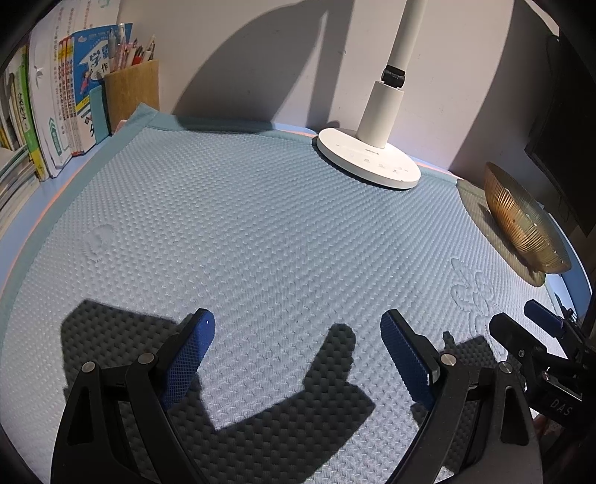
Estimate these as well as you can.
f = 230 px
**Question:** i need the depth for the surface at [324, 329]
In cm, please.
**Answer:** The camera is separated from the surface at [324, 329] by 13.0 cm.

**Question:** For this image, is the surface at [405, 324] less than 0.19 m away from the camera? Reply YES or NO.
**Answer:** YES

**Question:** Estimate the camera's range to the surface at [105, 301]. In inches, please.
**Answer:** The camera sees the surface at [105, 301] at a depth of 4.2 in.

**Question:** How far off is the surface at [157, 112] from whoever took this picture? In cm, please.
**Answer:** Looking through the camera, the surface at [157, 112] is about 25.0 cm away.

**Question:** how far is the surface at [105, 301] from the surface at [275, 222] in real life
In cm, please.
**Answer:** The distance separating the surface at [275, 222] and the surface at [105, 301] is roughly 13.9 cm.

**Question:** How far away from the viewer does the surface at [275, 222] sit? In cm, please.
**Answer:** Measured from the camera, the surface at [275, 222] is 17.8 cm away.

